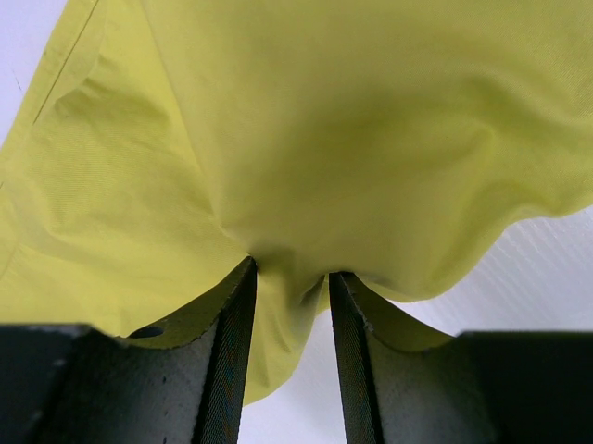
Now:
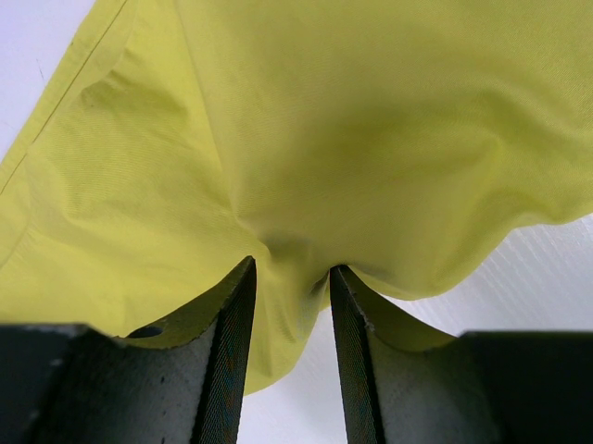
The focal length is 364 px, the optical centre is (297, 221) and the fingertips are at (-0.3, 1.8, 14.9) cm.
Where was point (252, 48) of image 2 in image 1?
[223, 47]
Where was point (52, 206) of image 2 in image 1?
[35, 223]
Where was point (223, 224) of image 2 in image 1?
[210, 231]
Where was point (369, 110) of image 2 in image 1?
[350, 106]
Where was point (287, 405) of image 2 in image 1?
[289, 411]
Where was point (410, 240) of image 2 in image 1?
[402, 241]
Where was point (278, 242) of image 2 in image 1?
[264, 251]
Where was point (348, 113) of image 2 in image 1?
[329, 110]
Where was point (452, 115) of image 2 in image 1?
[440, 105]
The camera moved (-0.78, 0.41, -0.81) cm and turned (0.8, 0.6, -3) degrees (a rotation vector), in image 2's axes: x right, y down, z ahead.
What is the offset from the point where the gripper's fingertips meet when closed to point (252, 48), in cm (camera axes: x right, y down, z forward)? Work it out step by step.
Match in image 1: (223, 47)
Lens distortion: small
Without the rotation = (223, 47) rotated by (-0.8, -0.6, 3) degrees = (229, 49)
Parallax in x = 229 − 252 = -23 px
Pixels from centre = 229 − 297 = -68 px
Depth = (focal length × move right − pixels from centre × move ahead) / parallax = (364 × (-0.78) − (-68) × (-0.81)) / (-23) = (-283.92 − 55.08) / (-23) = -339 / (-23) = 14.7 cm
Right of the camera = (x − centre x) × depth / focal length = (252 − 297) × 14.7 / 364 = -1.8 cm
Down from the camera = (y − centre y) × depth / focal length = (48 − 221) × 14.7 / 364 = -7.0 cm
From the fingertips = (right, down, depth) − fingertips = (-1.8, -7.0, 14.7) − (-0.3, 1.8, 14.9) = (-1.5, -8.8, -0.2) cm
Would closing now pinch that exact spot? no
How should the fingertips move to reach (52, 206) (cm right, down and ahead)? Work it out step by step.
Match in image 1: (35, 223)
Lens distortion: small
Without the rotation = (35, 223) rotated by (-0.8, -0.6, 3) degrees = (29, 214)
Parallax in x = 29 − 52 = -23 px
Pixels from centre = 29 − 297 = -268 px
Depth = (focal length × move right − pixels from centre × move ahead) / parallax = (364 × (-0.78) − (-268) × (-0.81)) / (-23) = (-283.92 − 217.08) / (-23) = -501 / (-23) = 21.8 cm
Right of the camera ≈ -14.9 cm
Down from the camera ≈ -0.9 cm
From the fingertips = (right, down, depth) − fingertips = (-14.9, -0.9, 21.8) − (-0.3, 1.8, 14.9) = (-14.6, -2.7, 6.9) cm
Would closing now pinch that exact spot? no
